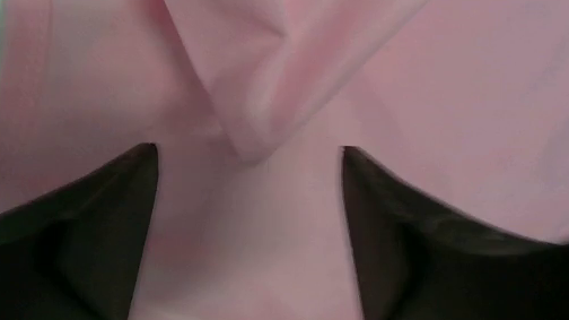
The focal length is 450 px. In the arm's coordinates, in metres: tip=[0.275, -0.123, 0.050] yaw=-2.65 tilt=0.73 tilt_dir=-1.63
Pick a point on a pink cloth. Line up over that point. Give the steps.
Pink cloth: at (247, 1)
Going straight down, the gripper lands at: (219, 128)
Error right in the picture ≈ 0.011 m
Error up in the picture ≈ 0.048 m
Picture right, in the arm's axes = (cos(yaw), sin(yaw)) = (cos(-2.65), sin(-2.65)) = (-0.882, -0.472)
Picture up, in the arm's axes = (-sin(yaw), cos(yaw)) = (0.472, -0.882)
Move = error right * picture right + error up * picture up = 0.011 * (-0.882, -0.472) + 0.048 * (0.472, -0.882) = (0.013, -0.048) m
Target = tip + move = (0.275, -0.123) + (0.013, -0.048) = (0.288, -0.171) m
Distance to move = sqrt(0.013^2 + (-0.048)^2) = 0.050 m
Already lined up (within 0.02 m)? 0.050 >= 0.02, so no
